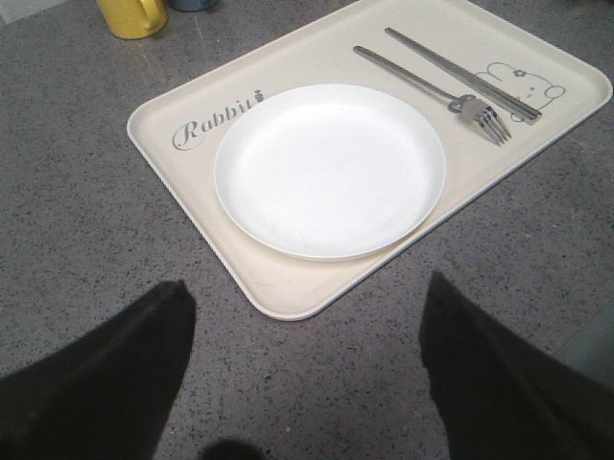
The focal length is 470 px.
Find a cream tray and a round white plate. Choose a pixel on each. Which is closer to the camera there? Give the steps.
Cream tray: pixel (177, 129), depth ≈ 43.5 cm
Round white plate: pixel (329, 172), depth ≈ 39.0 cm
Depths: 39.0 < 43.5
Answer: round white plate
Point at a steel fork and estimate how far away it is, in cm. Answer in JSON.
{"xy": [472, 109], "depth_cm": 42.2}
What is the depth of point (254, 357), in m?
0.31
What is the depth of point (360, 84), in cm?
45.7
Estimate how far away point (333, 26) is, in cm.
51.6
